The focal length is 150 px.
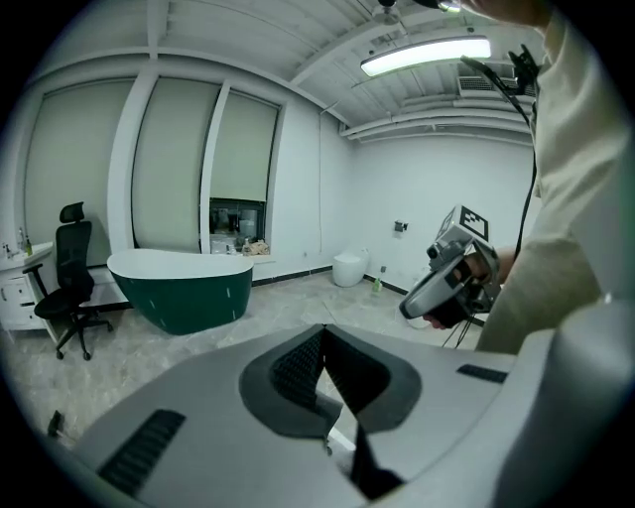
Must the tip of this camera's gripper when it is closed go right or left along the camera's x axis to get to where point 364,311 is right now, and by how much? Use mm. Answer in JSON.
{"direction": "right", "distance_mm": 519}

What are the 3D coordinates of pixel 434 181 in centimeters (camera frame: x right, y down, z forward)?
(158.2, -101.3, 169.0)

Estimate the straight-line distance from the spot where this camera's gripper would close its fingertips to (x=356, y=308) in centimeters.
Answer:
180.8

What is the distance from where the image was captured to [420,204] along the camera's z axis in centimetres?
188.0

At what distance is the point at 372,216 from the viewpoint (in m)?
2.438

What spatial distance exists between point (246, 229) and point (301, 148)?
1.383m

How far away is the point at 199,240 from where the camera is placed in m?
1.477

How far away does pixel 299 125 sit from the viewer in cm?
173.9

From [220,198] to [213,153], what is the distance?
53.5 centimetres

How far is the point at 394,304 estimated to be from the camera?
1.895 meters

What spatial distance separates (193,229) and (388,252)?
8.841 feet

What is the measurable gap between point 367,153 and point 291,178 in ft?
4.992

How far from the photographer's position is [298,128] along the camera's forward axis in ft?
5.736

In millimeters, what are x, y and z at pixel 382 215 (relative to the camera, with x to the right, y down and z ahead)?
(1005, -614, 2310)

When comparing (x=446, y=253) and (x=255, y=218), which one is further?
(x=255, y=218)

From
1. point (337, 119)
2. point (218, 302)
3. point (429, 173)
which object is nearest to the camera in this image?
point (218, 302)

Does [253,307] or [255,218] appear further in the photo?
[255,218]

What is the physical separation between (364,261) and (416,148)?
195.0 centimetres

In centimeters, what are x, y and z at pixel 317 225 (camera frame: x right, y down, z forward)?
(-4.4, -45.5, 243.3)

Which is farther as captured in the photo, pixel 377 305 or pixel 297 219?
pixel 297 219

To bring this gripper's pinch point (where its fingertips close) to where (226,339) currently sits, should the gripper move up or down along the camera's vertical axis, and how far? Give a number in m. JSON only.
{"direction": "down", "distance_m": 0.660}

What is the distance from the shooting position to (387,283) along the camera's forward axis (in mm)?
2340

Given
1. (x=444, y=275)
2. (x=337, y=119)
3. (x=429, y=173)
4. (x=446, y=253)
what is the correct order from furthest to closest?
(x=337, y=119) → (x=429, y=173) → (x=446, y=253) → (x=444, y=275)

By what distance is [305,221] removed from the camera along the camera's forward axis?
225.7 centimetres

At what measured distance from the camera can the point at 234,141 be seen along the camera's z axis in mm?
1427

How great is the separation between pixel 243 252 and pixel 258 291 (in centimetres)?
53.7

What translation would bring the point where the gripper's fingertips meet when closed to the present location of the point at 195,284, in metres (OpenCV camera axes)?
(-0.900, 0.168, 0.775)
